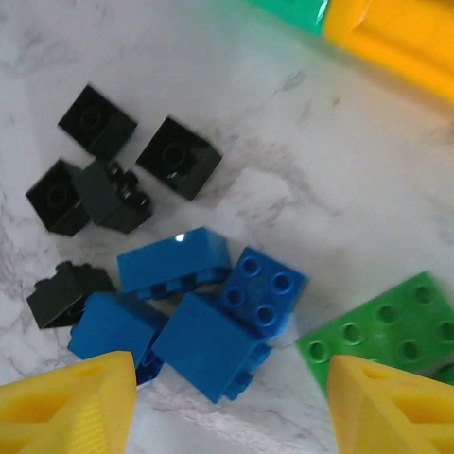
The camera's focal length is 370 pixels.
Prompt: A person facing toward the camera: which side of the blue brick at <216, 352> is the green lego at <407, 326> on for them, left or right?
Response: left

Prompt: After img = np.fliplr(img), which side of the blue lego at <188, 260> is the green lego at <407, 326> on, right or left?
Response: left

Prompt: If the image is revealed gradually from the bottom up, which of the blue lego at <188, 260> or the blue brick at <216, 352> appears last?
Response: the blue lego

